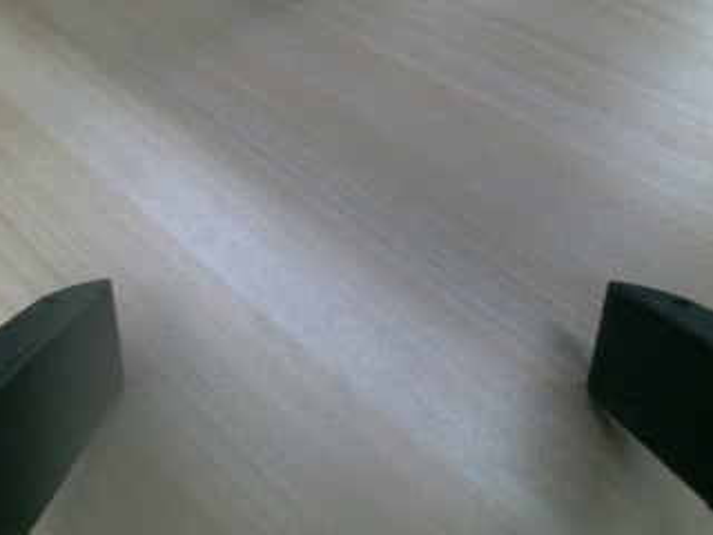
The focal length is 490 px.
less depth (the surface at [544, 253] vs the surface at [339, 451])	The surface at [339, 451].
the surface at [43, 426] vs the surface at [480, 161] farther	The surface at [480, 161].
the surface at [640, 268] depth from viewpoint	11.5 cm.
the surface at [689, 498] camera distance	9.3 cm.
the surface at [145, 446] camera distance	8.8 cm.
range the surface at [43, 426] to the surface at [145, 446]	3.2 cm.
